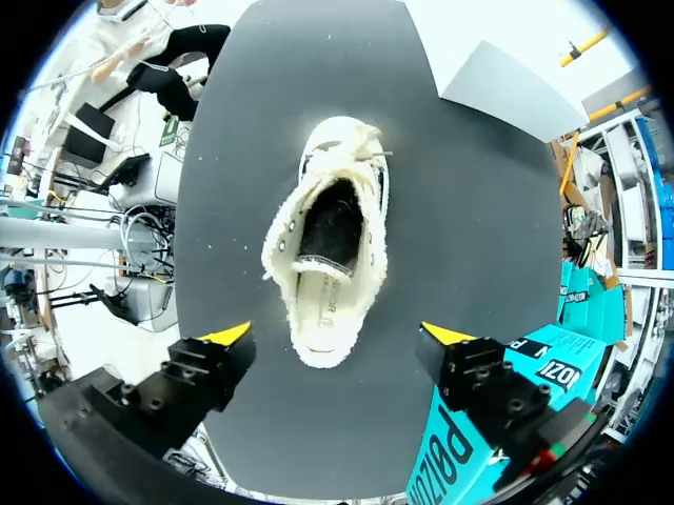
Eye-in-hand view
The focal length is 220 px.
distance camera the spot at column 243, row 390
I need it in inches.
Roughly 9.6 inches.
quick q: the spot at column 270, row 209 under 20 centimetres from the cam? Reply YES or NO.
NO.
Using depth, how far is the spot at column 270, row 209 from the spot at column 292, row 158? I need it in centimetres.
Roughly 6.9 centimetres.
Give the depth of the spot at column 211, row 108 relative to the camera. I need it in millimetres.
Roughly 243 millimetres.
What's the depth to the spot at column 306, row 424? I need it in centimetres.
Roughly 24.7 centimetres.
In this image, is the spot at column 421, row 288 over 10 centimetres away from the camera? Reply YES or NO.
YES.
